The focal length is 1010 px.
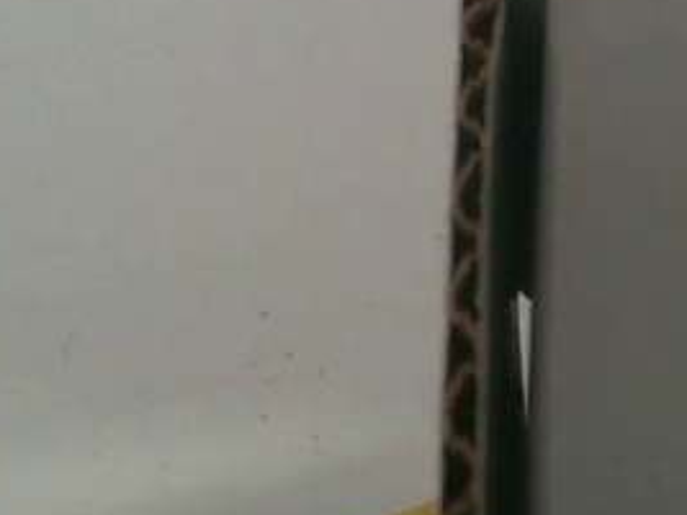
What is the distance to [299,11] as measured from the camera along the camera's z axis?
0.750 ft

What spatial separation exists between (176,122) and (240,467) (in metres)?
0.072

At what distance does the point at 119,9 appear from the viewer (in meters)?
0.223

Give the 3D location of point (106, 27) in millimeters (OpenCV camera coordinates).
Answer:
(-50, -50, 222)

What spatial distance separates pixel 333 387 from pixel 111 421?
1.64 inches

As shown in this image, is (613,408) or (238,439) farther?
(238,439)

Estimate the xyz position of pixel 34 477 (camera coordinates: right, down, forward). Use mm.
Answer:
(-55, 39, 196)

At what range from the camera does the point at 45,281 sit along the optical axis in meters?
0.205

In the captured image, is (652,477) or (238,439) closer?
(652,477)

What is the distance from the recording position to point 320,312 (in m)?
0.210

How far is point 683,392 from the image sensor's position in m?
0.057

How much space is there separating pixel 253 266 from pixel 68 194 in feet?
0.129

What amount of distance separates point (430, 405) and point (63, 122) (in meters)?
0.095

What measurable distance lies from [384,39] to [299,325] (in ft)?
0.225

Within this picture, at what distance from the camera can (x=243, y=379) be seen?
205mm

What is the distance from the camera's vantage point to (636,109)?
6.2cm

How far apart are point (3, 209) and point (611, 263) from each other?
0.558ft

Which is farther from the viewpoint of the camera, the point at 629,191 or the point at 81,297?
the point at 81,297

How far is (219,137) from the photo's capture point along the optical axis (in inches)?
8.57

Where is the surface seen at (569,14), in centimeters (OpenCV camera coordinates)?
(1.5, -1.6, 6.4)

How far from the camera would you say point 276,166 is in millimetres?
218
